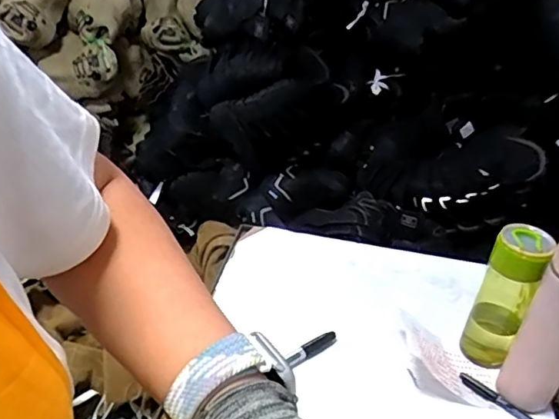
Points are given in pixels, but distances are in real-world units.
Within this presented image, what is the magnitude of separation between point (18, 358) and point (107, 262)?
114 millimetres

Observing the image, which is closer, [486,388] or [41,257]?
[41,257]

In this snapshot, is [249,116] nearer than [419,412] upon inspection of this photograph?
No

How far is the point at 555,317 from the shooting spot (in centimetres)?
59.7

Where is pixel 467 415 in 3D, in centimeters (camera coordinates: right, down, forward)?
(22.8, 25.0, 65.6)

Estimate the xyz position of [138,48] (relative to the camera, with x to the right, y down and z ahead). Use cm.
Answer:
(-55.3, -62.9, 217.6)

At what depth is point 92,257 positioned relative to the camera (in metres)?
0.323

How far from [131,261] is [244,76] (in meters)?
1.606

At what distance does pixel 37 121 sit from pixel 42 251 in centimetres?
6.9

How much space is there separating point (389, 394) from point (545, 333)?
0.685 ft

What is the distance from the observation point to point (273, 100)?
174.5cm

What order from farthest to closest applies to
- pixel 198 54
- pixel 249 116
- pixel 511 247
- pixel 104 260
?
1. pixel 198 54
2. pixel 249 116
3. pixel 511 247
4. pixel 104 260

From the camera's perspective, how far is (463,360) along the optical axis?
2.392 feet

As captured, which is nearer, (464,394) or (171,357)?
(171,357)

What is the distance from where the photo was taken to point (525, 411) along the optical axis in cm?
67.0

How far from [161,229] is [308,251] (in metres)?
0.580

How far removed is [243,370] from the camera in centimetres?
26.8

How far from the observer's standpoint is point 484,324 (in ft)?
2.417

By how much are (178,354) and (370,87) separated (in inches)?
67.20

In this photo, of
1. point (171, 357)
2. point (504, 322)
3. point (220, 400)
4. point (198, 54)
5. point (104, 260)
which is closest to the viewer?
point (220, 400)

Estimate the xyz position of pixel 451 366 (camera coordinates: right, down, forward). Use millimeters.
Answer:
(225, 205, 712)

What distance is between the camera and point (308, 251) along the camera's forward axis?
3.034ft

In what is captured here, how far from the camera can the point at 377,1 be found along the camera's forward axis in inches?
66.86
